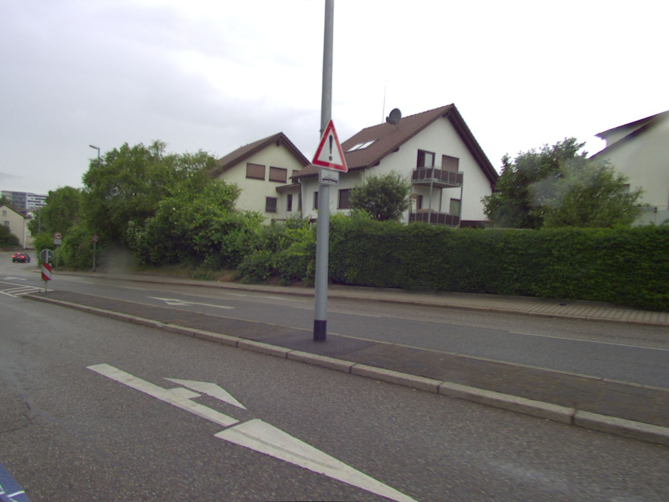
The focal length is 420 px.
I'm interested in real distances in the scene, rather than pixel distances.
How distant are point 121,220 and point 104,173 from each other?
13.5 ft

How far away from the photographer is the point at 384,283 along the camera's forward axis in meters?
16.4

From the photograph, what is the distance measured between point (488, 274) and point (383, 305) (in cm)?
356

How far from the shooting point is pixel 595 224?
13592mm

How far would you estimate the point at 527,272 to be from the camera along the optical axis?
13.2 meters

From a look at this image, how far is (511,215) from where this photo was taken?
22813 millimetres

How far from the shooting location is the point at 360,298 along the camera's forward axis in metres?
14.6

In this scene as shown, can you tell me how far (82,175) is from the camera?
32221mm

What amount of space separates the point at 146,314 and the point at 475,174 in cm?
2931

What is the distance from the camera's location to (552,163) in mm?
20898

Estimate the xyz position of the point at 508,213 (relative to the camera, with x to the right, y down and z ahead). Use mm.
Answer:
(9264, -1940, 22852)

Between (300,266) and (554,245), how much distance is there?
10133 mm

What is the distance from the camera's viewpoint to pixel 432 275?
15079 millimetres

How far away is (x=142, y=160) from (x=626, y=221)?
31016 millimetres

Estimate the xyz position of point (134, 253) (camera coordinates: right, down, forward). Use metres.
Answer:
(-15.32, 0.19, 31.05)

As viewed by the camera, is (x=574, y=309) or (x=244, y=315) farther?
(x=574, y=309)

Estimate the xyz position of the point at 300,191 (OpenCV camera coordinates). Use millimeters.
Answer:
(-2792, -4700, 33655)

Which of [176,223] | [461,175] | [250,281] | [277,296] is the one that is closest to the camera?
[277,296]

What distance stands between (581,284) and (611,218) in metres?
2.97

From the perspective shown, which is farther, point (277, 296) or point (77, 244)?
point (77, 244)

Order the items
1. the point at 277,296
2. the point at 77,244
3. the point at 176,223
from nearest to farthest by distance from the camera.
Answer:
the point at 277,296 → the point at 176,223 → the point at 77,244

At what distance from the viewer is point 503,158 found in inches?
961

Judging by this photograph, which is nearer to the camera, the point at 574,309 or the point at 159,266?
the point at 574,309
